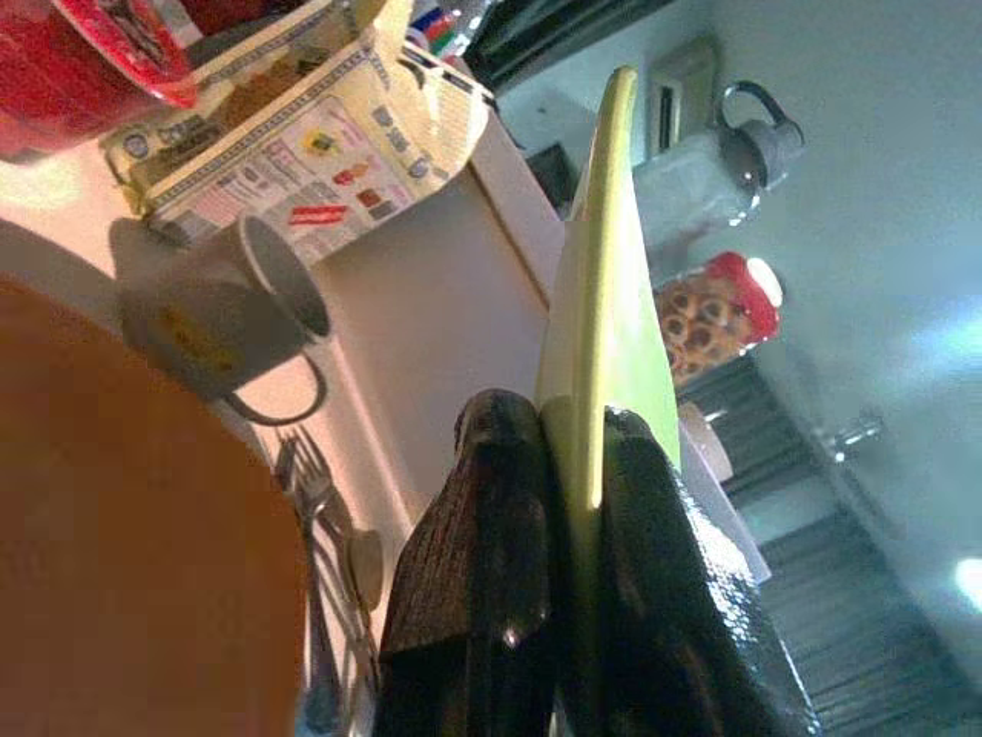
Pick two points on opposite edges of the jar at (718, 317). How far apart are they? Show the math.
Actual span: about 9.5 cm
Endpoints: (693, 271), (739, 356)
Span in the image = sqrt((739 - 693)^2 + (356 - 271)^2) = 97 px
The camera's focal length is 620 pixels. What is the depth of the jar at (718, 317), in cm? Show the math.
Depth = focal length * actual span / span in the image = 620 * 9.5 / 97 = 60.7 cm
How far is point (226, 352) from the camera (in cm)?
32.2
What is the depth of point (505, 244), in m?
0.492
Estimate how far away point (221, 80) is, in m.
0.380
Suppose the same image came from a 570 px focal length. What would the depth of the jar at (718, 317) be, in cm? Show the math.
Depth = focal length * actual span / span in the image = 570 * 9.5 / 97 = 55.8 cm
